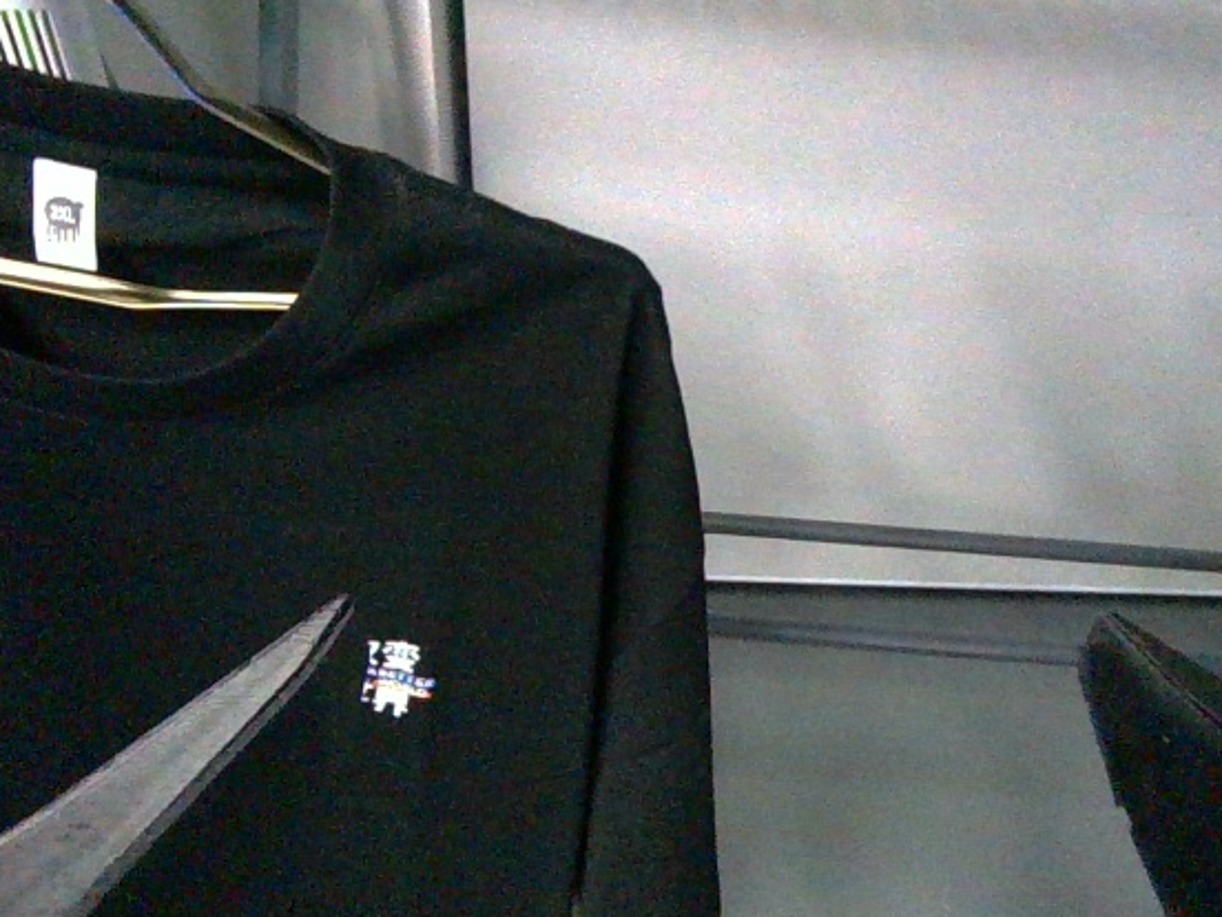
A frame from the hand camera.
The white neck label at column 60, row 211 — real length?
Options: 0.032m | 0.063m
0.032m

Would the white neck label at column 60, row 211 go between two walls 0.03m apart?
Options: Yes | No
Yes

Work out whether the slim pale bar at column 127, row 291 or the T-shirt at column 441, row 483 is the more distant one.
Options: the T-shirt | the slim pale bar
the T-shirt

